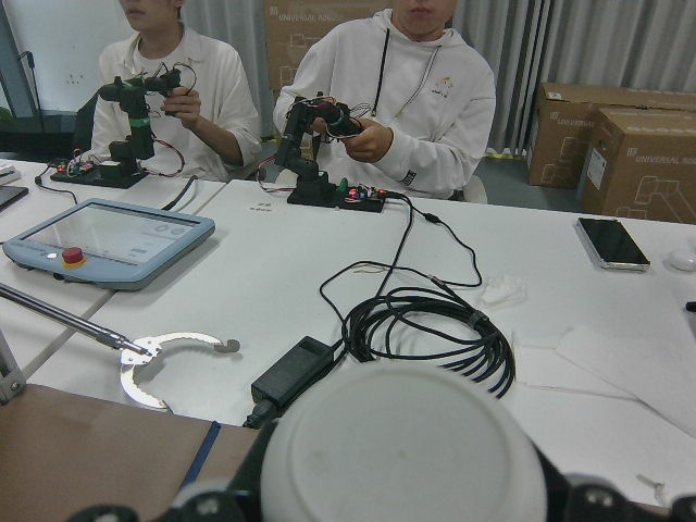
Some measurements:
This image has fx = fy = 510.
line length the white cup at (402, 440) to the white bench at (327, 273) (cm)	71.5
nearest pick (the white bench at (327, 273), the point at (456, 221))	white bench at (327, 273)
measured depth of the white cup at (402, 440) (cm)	11.8
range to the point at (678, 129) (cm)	223.6
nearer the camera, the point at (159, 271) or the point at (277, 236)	point at (159, 271)
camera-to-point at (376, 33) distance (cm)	130.9
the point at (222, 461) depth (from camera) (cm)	45.0
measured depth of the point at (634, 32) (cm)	275.1
